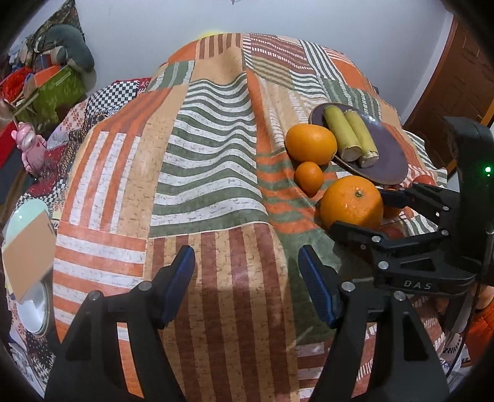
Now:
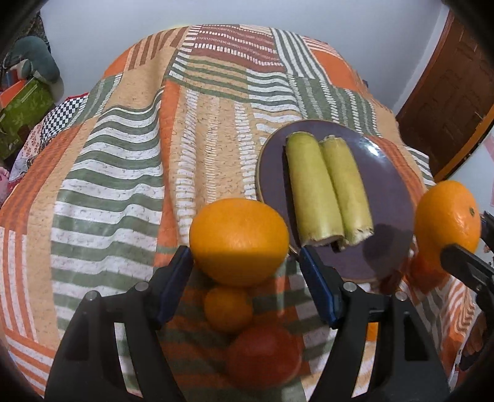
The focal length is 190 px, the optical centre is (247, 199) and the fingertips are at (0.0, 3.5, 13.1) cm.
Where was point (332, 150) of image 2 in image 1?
[351, 117]
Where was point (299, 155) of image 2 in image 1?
[333, 115]
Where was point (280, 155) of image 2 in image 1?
[321, 119]
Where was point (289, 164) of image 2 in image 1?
[327, 121]
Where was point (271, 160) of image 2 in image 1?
[316, 120]
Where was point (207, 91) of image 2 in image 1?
[269, 79]
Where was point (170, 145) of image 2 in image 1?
[262, 101]
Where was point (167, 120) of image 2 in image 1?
[254, 90]
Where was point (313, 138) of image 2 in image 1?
[340, 109]
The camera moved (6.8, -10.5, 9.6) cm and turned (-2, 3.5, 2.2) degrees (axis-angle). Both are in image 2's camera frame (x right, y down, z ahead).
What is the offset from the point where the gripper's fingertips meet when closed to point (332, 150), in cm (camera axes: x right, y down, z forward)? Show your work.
Same point in image 1: (351, 117)
Lens distortion: too large to triangulate
Estimated depth ≈ 16.9 cm
Right of the camera ≈ 8.3 cm
Down from the camera ≈ -4.8 cm
Offset = (right, down, depth) - fingertips = (8.3, -4.8, 16.9) - (0.0, 3.5, 13.1) = (8.3, -8.3, 3.8) cm
Between the fingers? no
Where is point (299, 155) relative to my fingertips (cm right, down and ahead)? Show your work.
Same point in image 1: (333, 115)
Lens distortion: too large to triangulate
Estimated depth ≈ 15.9 cm
Right of the camera ≈ 4.6 cm
Down from the camera ≈ -3.8 cm
Offset = (right, down, depth) - fingertips = (4.6, -3.8, 15.9) - (0.0, 3.5, 13.1) = (4.6, -7.3, 2.8) cm
Between the fingers? no
